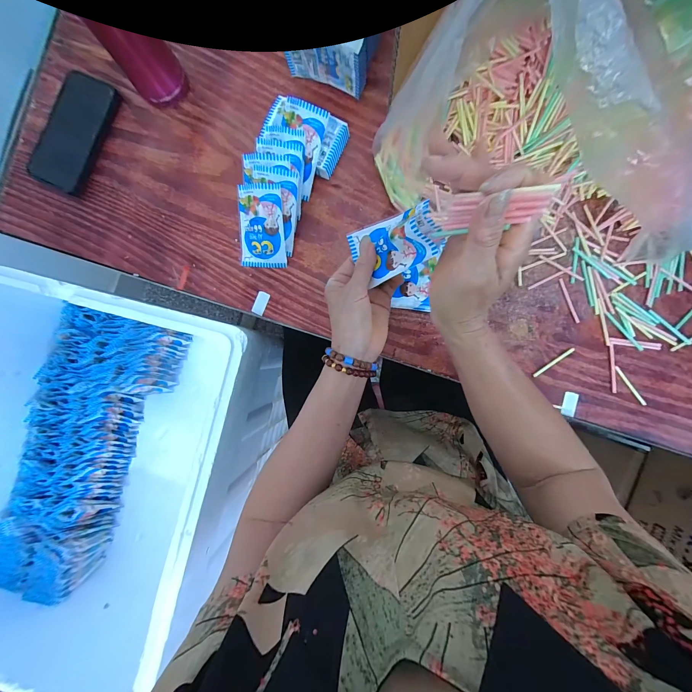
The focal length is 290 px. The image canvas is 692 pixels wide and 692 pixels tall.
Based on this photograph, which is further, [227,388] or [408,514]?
[227,388]

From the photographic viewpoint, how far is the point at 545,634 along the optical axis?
15.4 cm

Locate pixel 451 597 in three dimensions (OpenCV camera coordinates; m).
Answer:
(0.064, 0.152, 0.177)

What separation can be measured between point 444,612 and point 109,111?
0.696m

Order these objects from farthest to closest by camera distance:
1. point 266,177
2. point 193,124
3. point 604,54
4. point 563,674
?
point 193,124
point 266,177
point 604,54
point 563,674

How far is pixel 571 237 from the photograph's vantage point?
0.392 metres

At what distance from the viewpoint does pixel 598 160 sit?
0.265m

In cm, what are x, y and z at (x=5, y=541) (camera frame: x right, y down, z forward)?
(-59.8, 34.3, 51.6)

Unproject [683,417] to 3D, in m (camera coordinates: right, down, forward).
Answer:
(0.438, 0.093, 0.381)

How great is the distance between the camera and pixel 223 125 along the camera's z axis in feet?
1.399

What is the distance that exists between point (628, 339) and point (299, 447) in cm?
43.8

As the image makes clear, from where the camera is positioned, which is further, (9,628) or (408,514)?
(9,628)

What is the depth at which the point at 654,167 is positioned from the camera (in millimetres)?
258

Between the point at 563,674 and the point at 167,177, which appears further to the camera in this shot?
the point at 167,177

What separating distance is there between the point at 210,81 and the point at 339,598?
622 mm

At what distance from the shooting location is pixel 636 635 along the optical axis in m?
0.152

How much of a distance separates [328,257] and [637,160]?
324 millimetres

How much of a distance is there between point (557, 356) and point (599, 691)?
33.5cm

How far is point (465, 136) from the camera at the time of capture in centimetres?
38.9

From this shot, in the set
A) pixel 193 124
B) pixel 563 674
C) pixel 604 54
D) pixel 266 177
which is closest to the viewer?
pixel 563 674

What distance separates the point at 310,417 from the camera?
0.318 meters

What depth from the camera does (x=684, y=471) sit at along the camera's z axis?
624 mm

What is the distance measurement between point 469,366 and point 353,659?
225 millimetres
